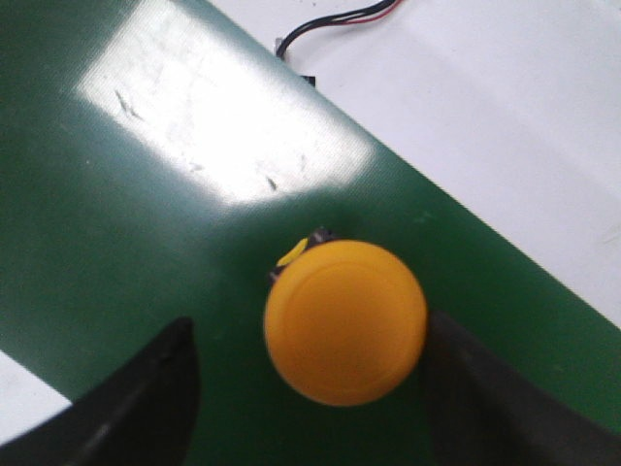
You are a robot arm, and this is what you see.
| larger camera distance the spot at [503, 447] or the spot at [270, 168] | The spot at [270, 168]. |
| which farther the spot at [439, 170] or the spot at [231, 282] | The spot at [439, 170]. |
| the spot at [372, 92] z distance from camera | 26 centimetres. |
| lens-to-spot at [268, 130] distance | 18 centimetres. |
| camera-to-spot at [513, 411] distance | 7 centimetres. |
